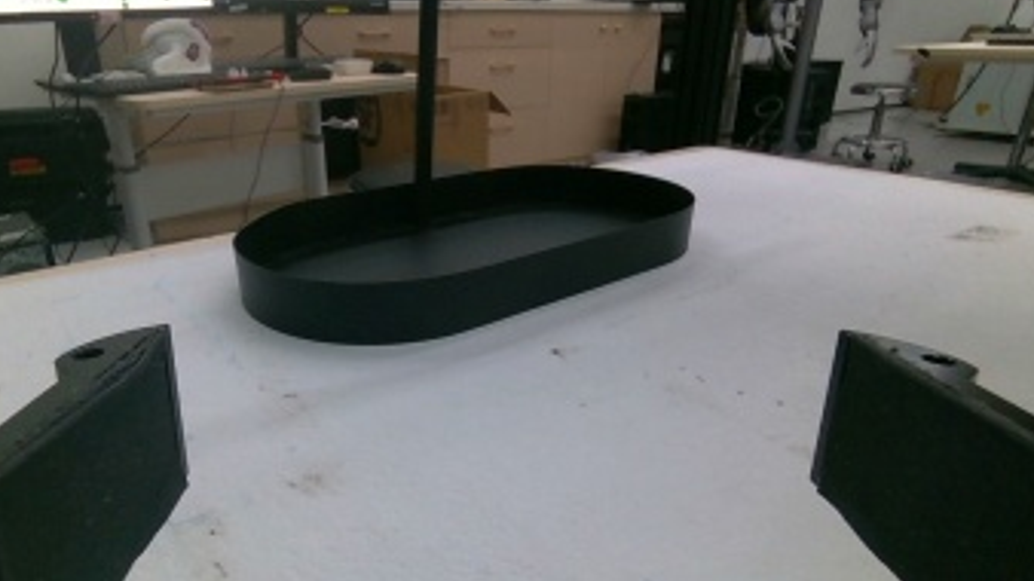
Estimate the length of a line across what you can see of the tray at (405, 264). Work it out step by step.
Actual size ≈ 25.9 cm
Edges: (244, 291), (690, 215)
Apparent size = √((690 − 244)² + (291 − 215)²) = 452 px
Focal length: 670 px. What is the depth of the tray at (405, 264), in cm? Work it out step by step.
Distance = focal length × actual size / apparent size = 670 × 25.9 / 452 = 38.4 cm
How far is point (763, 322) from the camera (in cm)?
34.4
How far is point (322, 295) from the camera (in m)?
0.302
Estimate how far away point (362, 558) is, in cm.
18.5
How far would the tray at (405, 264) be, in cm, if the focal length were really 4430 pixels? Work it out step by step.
Distance = focal length × actual size / apparent size = 4430 × 25.9 / 452 = 253.8 cm
